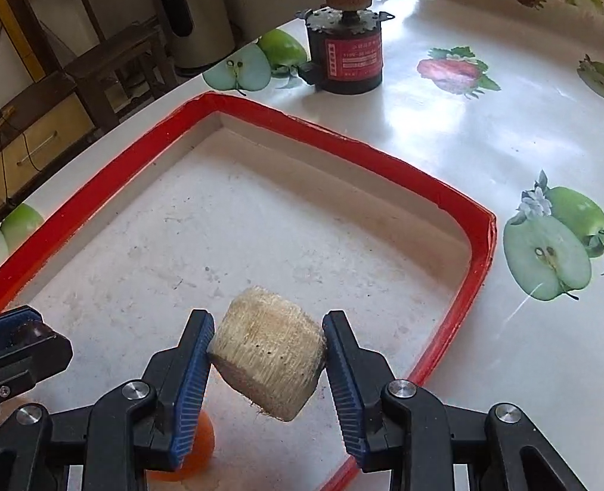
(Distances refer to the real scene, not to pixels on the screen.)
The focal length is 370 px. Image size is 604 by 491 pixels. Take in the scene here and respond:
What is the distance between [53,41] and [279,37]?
1784 mm

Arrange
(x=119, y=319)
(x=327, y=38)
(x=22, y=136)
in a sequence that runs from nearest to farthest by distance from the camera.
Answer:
(x=119, y=319) → (x=327, y=38) → (x=22, y=136)

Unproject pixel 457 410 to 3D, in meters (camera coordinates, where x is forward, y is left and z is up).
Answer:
(0.080, -0.039, -0.041)

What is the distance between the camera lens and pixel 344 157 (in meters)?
0.197

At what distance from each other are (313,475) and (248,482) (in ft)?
0.088

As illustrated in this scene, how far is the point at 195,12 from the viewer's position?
149.4 cm

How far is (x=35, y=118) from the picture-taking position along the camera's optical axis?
1.191 m

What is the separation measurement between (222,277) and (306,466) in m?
0.101

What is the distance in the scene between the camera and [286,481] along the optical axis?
0.127m

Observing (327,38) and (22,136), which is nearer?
(327,38)

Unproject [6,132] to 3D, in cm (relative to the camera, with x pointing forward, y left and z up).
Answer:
(117.6, 130.0, 49.2)

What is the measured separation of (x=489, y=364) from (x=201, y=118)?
0.757 feet

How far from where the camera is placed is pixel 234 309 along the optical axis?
0.111 meters

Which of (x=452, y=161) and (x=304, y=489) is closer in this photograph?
(x=304, y=489)

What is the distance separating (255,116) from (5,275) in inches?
7.41

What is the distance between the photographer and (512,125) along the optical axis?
0.750 feet

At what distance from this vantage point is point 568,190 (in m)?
0.191

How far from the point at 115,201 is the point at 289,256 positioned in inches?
4.74

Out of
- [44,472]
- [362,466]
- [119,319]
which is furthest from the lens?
[119,319]

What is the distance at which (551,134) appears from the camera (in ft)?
0.722

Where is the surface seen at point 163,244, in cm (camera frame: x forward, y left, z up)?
(19.9, 7.8, 0.0)

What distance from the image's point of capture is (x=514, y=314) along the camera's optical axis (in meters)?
0.157

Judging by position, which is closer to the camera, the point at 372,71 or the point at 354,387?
the point at 354,387
